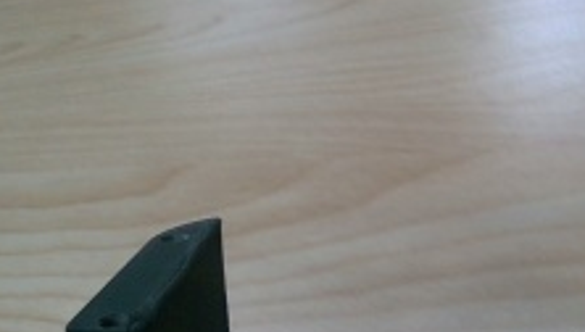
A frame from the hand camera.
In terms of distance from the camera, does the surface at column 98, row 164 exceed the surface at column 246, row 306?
Yes.
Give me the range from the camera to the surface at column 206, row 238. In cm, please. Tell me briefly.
9.4 cm, roughly.
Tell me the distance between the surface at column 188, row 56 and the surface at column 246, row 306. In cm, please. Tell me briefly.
Around 14.1 cm, point to point.
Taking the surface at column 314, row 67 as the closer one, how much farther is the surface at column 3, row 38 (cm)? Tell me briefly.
It's 10.4 cm farther away.
